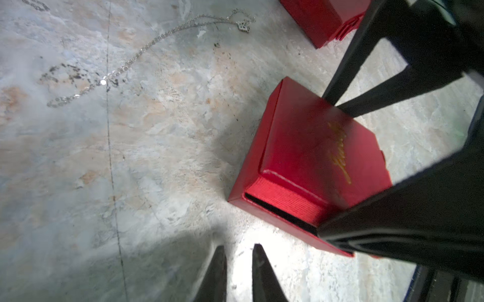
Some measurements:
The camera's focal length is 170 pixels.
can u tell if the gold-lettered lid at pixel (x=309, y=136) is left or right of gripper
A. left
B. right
B
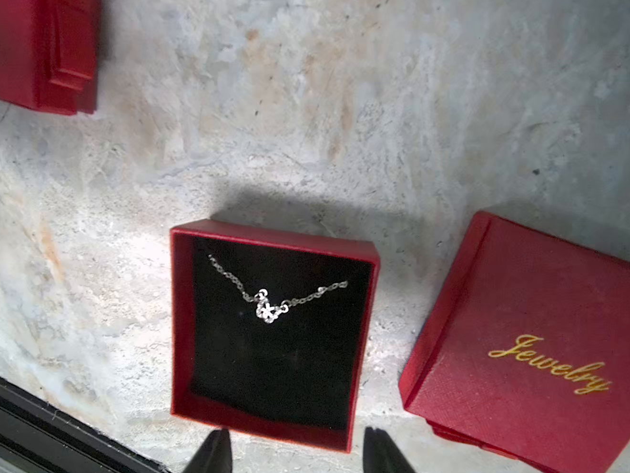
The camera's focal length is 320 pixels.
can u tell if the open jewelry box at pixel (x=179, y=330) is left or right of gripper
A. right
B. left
B
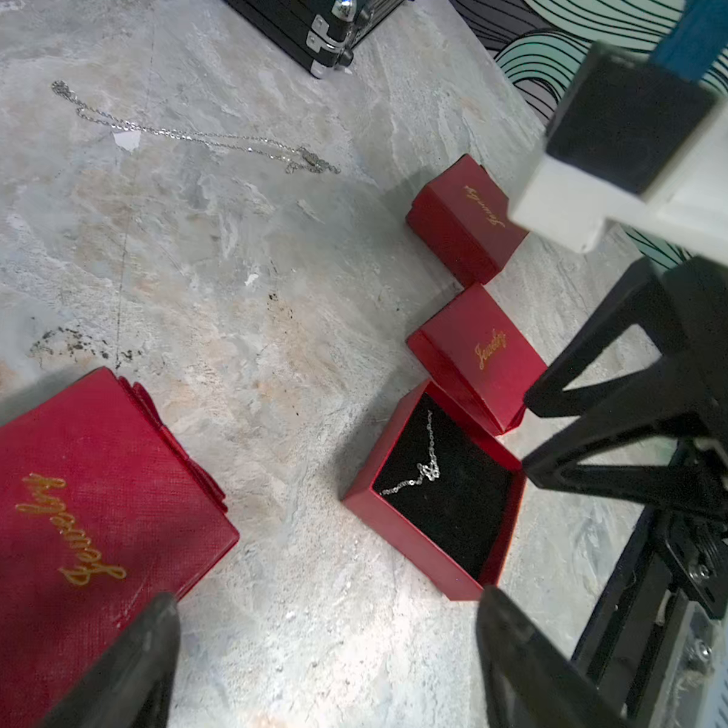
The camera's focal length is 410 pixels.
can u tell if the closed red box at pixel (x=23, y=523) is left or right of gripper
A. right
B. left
B
